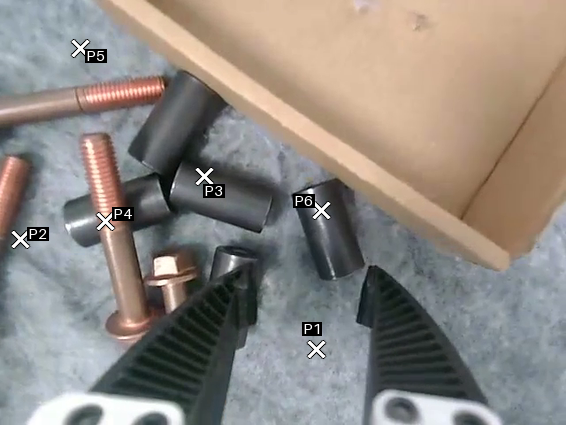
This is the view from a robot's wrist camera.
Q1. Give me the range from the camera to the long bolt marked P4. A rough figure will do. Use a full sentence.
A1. The z-distance from the camera to the long bolt marked P4 is 132 mm.

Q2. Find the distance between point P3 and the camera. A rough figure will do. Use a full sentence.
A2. The camera sees point P3 at a depth of 146 mm.

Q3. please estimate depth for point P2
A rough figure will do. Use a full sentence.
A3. The camera sees point P2 at a depth of 151 mm.

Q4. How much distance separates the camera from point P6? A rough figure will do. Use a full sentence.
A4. Point P6 lies at roughly 149 mm from the camera.

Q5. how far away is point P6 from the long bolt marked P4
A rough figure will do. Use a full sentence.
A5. As the crow flies, the long bolt marked P4 to point P6 is 74 mm.

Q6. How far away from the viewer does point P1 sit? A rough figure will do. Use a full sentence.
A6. Along the camera's viewing axis, point P1 is 163 mm out.

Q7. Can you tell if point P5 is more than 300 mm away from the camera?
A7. nope

